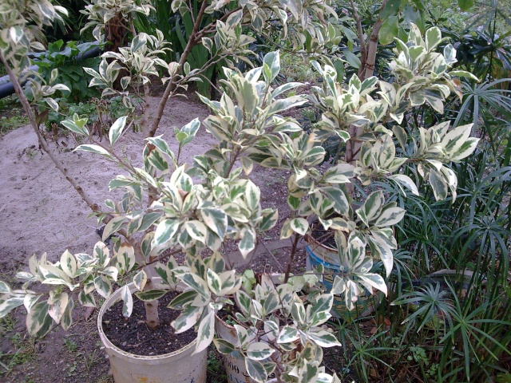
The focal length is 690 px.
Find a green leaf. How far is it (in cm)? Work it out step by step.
Location: (205, 332)
Opposite edges: (199, 352), (212, 310)
Size in the image = sqrt((212 - 199)^2 + (352 - 310)^2) = 44 px
Real size: about 10.7 cm
Depth = focal length * real size / size in the image = 690 * 10.7 / 44 = 167.8 cm
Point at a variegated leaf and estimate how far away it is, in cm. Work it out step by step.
Location: (39, 320)
Opposite edges: (37, 335), (41, 302)
Size in the image = sqrt((41 - 37)^2 + (335 - 302)^2) = 33 px
Real size: about 8.8 cm
Depth = focal length * real size / size in the image = 690 * 8.8 / 33 = 184.0 cm
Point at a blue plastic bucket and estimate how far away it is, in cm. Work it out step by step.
Location: (328, 280)
Opposite edges: (307, 238), (362, 317)
Size in the image = sqrt((362 - 307)^2 + (317 - 238)^2) = 96 px
Real size: about 34.1 cm
Depth = focal length * real size / size in the image = 690 * 34.1 / 96 = 245.1 cm
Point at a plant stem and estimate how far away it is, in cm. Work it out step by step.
Location: (291, 258)
Opposite edges: (284, 282), (297, 235)
Size in the image = sqrt((297 - 284)^2 + (282 - 235)^2) = 49 px
Real size: about 13.9 cm
Depth = focal length * real size / size in the image = 690 * 13.9 / 49 = 195.7 cm
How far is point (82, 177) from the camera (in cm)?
333.2
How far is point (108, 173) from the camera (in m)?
3.366
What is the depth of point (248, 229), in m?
1.631
